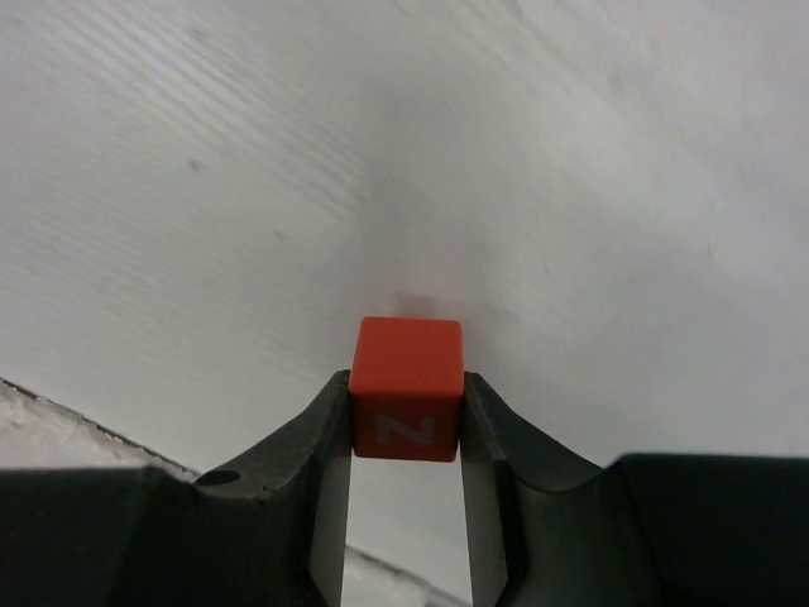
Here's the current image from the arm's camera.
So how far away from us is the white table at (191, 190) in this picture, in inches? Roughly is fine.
6 inches.
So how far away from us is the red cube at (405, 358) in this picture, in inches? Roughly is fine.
5 inches.
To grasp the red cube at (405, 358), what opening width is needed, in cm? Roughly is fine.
3 centimetres.
